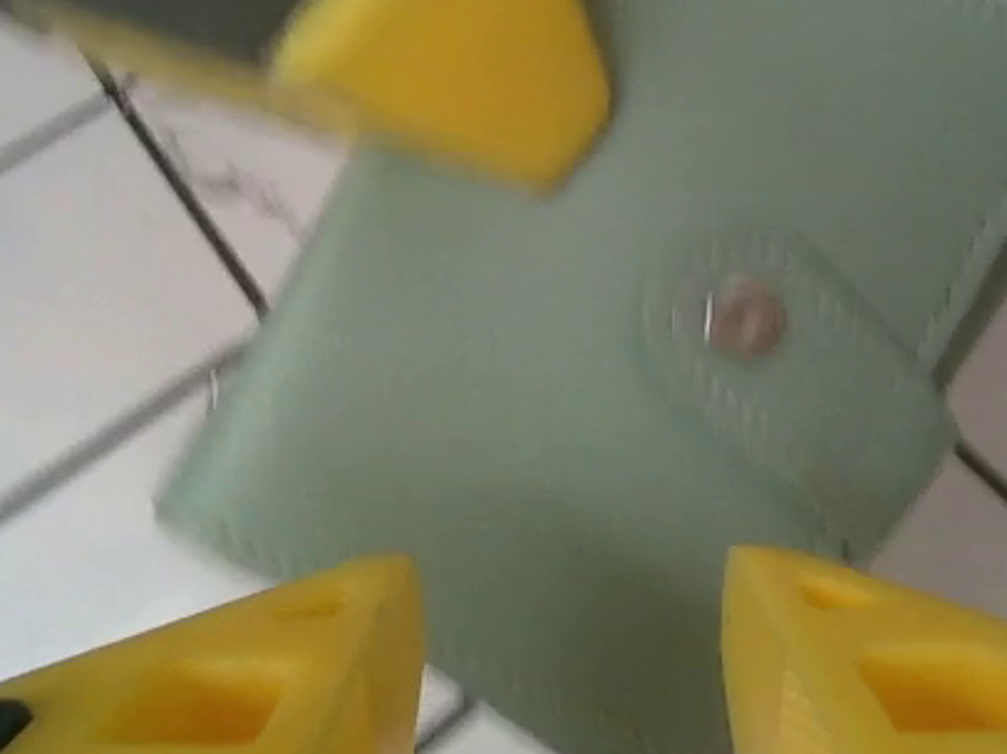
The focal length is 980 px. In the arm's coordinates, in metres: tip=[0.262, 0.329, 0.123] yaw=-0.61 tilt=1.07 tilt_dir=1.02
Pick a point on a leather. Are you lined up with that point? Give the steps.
Leather: at (479, 390)
Where the gripper would land if lowered vertically: (595, 656)
Offset right in the image ≈ -0.011 m
Offset up in the image ≈ 0.026 m
Image right, in the arm's axes = (cos(yaw), sin(yaw)) = (cos(-0.61), sin(-0.61)) = (0.820, -0.573)
Image up, in the arm's axes = (-sin(yaw), cos(yaw)) = (0.573, 0.820)
Move = offset right · image right + offset up · image up = -0.011 · (0.820, -0.573) + 0.026 · (0.573, 0.820) = (0.006, 0.028) m
Target = tip + move = (0.262, 0.329) + (0.006, 0.028) = (0.268, 0.357) m
Distance to move = √(0.006² + 0.028²) = 0.029 m
Lined up (within 0.02 m)? 0.029 ≥ 0.02, so no
